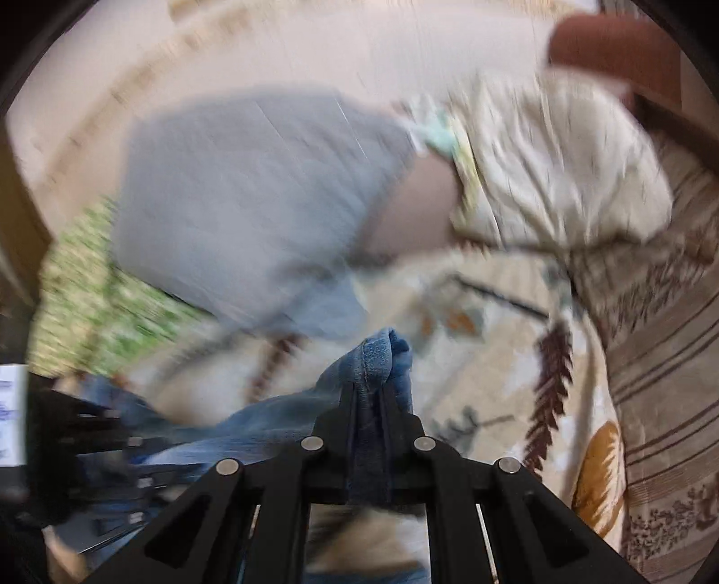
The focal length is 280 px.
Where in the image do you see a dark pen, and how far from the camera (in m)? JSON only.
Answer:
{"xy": [499, 297], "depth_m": 0.336}

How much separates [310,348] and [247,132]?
30.3 centimetres

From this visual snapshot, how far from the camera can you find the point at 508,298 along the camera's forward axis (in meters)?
0.332

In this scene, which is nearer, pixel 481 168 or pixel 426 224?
pixel 481 168

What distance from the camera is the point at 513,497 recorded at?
0.165 ft

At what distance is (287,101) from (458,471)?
407 mm

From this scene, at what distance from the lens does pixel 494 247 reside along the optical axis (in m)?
0.393

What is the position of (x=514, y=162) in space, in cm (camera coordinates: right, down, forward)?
(21.4, -21.9, 30.7)

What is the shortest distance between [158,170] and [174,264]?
18.6 centimetres

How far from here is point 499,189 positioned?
1.069 ft

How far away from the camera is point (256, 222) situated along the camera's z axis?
11.69 inches

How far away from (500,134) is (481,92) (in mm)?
92

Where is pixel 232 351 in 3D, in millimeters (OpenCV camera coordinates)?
(-185, 49, 355)

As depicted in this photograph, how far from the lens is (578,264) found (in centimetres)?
31.2

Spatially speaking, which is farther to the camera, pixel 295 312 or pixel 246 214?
pixel 295 312

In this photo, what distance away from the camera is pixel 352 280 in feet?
1.337

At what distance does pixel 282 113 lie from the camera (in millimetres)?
275

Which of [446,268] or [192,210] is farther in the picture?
[446,268]
